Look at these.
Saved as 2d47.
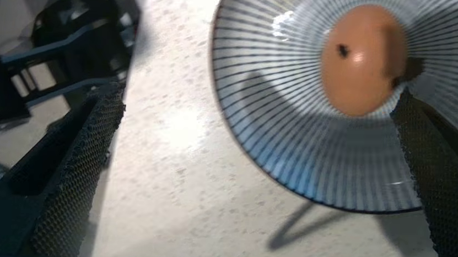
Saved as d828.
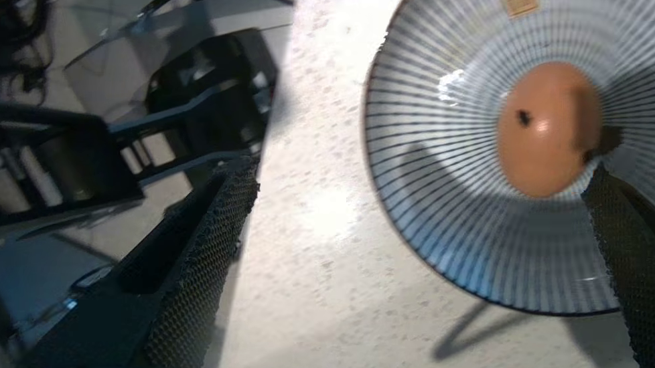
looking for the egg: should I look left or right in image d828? Right
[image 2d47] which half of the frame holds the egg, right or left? Right
